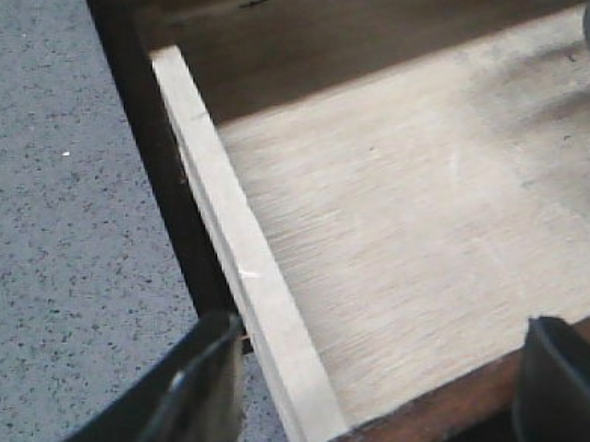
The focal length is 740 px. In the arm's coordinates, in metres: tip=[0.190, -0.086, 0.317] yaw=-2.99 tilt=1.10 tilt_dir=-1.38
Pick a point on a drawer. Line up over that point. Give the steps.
Drawer: pixel (420, 174)
Where the gripper would land: (384, 436)
Gap right in the picture ≈ 0.011 m
Gap up in the picture ≈ 0.123 m
Picture right, in the arm's axes = (cos(yaw), sin(yaw)) = (cos(-2.99), sin(-2.99)) = (-0.989, -0.151)
Picture up, in the arm's axes = (-sin(yaw), cos(yaw)) = (0.151, -0.989)
Move = gap right × picture right + gap up × picture up = 0.011 × (-0.989, -0.151) + 0.123 × (0.151, -0.989) = (0.008, -0.123) m
Target = tip + move = (0.190, -0.086) + (0.008, -0.123) = (0.198, -0.209) m
Distance to move = √(0.008² + (-0.123)²) = 0.123 m
Lined up already (within 0.02 m)? 0.123 ≥ 0.02, so no
